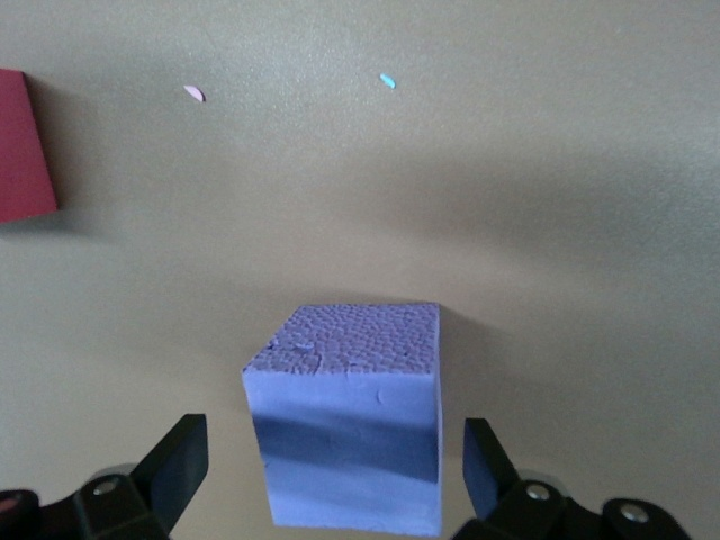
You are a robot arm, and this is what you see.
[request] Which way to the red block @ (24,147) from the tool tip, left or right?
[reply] My answer: left.
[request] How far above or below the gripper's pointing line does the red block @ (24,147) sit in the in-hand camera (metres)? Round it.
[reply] Moving 0.11 m up aligns it.
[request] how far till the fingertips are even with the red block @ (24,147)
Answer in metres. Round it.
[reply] It's 0.03 m.
